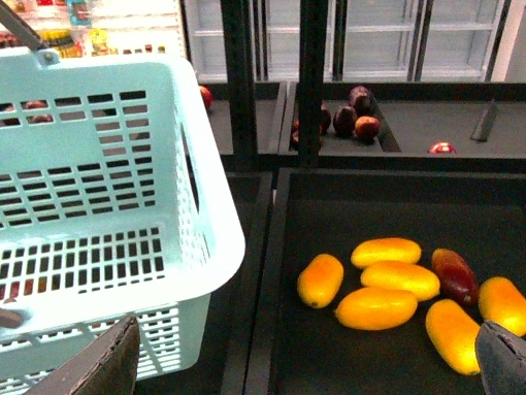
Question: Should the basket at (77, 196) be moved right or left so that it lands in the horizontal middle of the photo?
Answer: right

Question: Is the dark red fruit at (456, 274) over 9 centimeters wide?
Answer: nope

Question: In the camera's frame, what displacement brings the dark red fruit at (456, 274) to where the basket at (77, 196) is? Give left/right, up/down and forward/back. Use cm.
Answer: left: 50.6 centimeters / up: 10.3 centimeters / back: 19.3 centimeters

